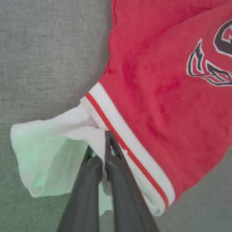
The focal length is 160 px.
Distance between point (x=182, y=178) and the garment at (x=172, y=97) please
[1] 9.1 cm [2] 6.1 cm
2

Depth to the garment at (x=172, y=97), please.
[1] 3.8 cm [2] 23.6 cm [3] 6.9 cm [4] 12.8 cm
4

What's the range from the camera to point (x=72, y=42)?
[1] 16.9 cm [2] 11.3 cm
2

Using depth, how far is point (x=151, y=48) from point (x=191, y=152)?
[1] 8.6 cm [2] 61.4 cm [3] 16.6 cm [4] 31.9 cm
1

